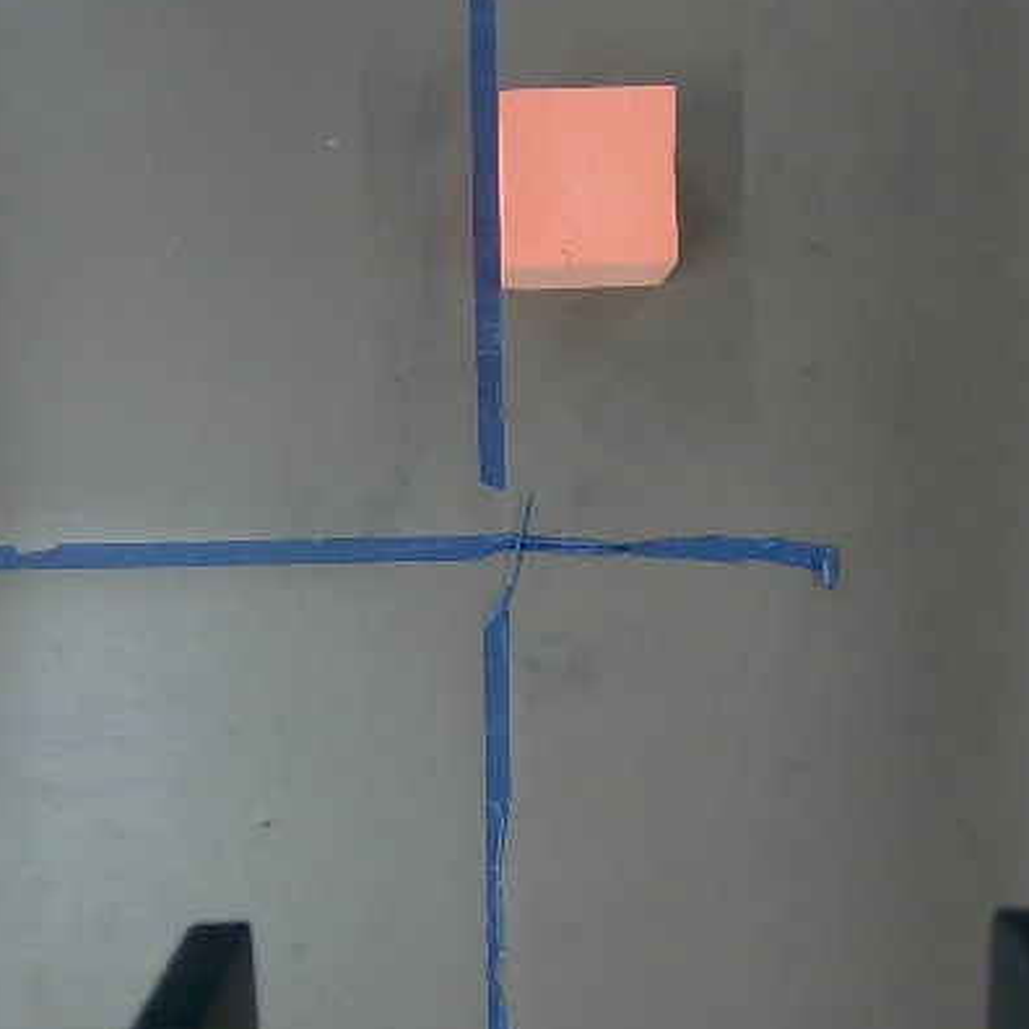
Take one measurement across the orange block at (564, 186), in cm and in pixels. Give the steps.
True span ≈ 5.9 cm
Edge pixels: (502, 188), (674, 185)
Span in the image = sqrt((674 - 502)^2 + (188 - 185)^2) = 172 px
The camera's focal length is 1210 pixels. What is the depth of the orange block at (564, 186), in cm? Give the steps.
Distance from the camera = focal length * true span / span in the image = 1210 * 5.9 / 172 = 41.5 cm
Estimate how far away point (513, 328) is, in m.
0.476
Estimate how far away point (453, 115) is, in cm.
47.2
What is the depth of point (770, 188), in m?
0.472
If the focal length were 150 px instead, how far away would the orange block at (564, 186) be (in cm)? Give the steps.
Distance from the camera = focal length * true span / span in the image = 150 * 5.9 / 172 = 5.1 cm
